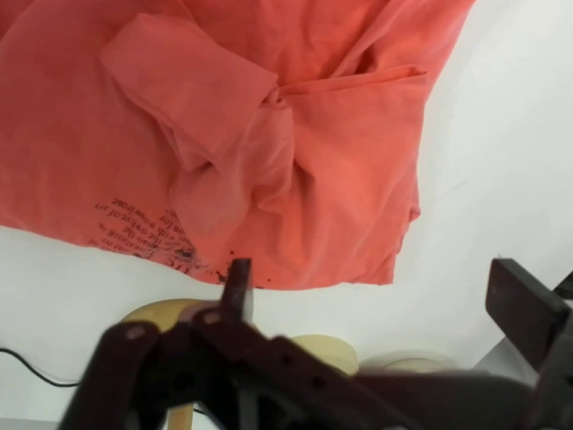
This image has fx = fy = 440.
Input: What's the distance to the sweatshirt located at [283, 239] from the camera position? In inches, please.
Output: Looks like 13.9 inches.
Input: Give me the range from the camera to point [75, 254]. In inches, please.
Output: I'd say 15.4 inches.
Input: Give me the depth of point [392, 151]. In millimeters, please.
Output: 326 millimeters from the camera.
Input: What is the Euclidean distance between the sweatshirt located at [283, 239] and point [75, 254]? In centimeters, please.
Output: About 19.1 centimeters apart.
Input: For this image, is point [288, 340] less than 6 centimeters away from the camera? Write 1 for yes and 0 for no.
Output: 0
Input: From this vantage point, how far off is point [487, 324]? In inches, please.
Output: It's 20.0 inches away.
